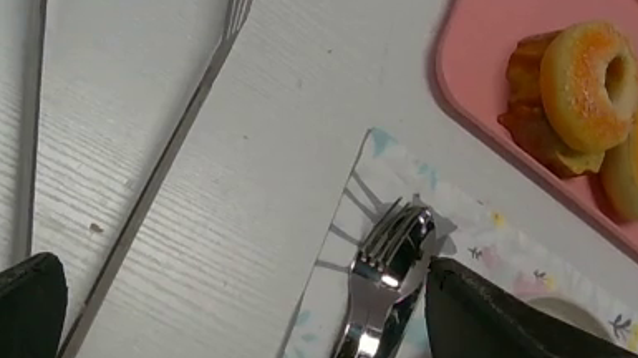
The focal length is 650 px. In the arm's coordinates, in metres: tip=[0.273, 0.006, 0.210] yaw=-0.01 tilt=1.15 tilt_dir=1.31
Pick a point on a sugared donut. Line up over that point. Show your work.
Sugared donut: at (589, 68)
Going straight down, the gripper lands at: (59, 301)
Error right in the picture ≈ 0.322 m
Error up in the picture ≈ 0.161 m
Picture right, in the arm's axes = (cos(yaw), sin(yaw)) = (cos(-0.01), sin(-0.01)) = (1.000, -0.010)
Picture up, in the arm's axes = (-sin(yaw), cos(yaw)) = (0.010, 1.000)
Move = error right * picture right + error up * picture up = 0.322 * (1.000, -0.010) + 0.161 * (0.010, 1.000) = (0.324, 0.158) m
Goal = tip + move = (0.273, 0.006) + (0.324, 0.158) = (0.597, 0.164) m
Distance to move = sqrt(0.324^2 + 0.158^2) = 0.360 m
Lined up before the move (within 0.02 m)? 0.360 >= 0.02, so no
